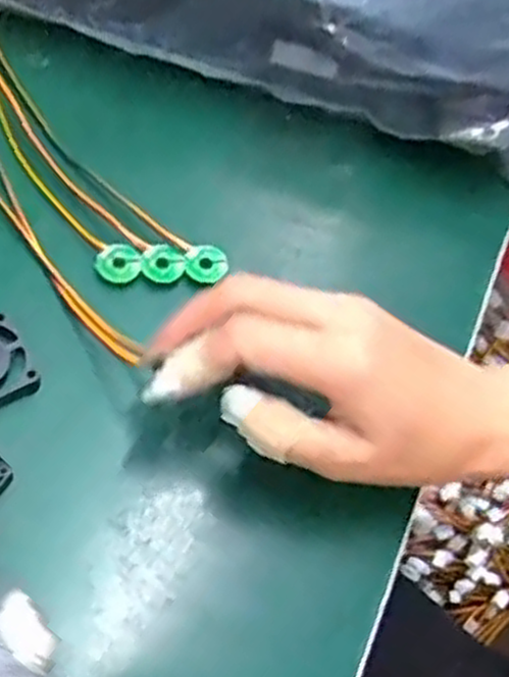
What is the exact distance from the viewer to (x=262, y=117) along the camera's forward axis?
1.484 ft

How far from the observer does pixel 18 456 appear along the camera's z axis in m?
0.330

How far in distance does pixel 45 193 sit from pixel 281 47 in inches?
5.26

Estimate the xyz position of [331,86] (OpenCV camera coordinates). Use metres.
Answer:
(0.033, -0.120, 0.427)

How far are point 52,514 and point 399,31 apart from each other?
269 millimetres

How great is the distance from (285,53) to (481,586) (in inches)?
16.65

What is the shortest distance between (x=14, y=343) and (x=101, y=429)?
55mm

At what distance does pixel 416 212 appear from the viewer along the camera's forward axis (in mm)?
471

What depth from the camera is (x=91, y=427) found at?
34.9 cm

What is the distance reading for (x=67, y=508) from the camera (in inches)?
12.85

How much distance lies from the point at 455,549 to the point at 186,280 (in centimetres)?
35.9

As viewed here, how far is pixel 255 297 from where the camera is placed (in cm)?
31.4

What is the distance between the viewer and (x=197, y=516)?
0.339 metres

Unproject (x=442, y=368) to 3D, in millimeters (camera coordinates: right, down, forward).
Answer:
(71, 14, 329)

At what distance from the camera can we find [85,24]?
0.430m

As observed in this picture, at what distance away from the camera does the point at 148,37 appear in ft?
1.404

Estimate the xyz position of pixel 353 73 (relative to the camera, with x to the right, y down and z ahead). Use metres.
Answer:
(0.043, -0.123, 0.420)
